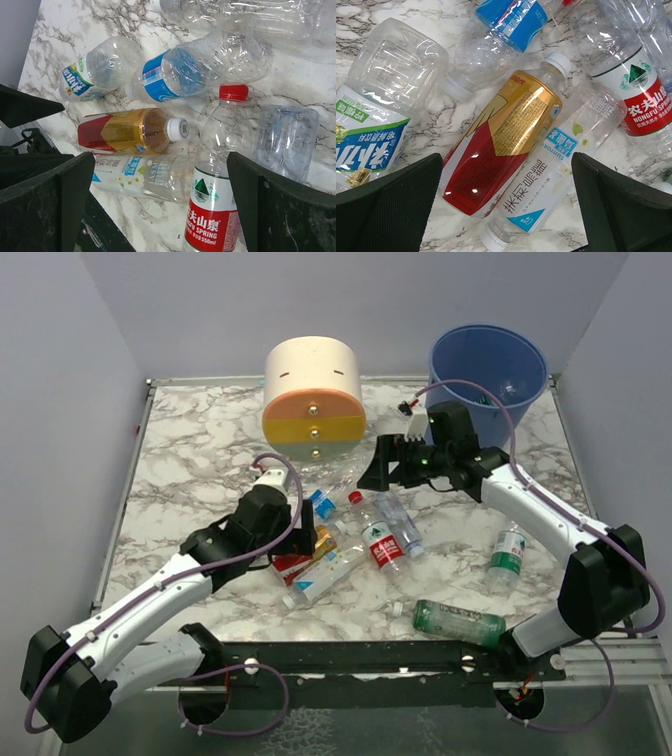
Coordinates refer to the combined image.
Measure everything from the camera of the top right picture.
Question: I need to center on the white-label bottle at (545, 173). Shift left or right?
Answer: Right!

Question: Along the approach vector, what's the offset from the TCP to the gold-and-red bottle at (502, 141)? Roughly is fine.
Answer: Estimated 4 centimetres.

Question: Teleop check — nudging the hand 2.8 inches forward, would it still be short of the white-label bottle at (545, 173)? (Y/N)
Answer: N

